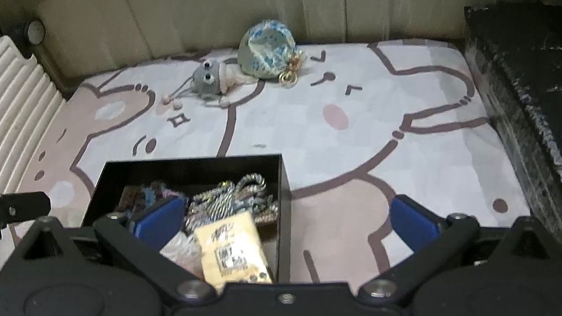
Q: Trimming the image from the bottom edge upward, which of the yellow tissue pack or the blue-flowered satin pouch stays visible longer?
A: the blue-flowered satin pouch
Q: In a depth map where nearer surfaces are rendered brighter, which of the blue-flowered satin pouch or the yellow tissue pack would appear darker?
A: the blue-flowered satin pouch
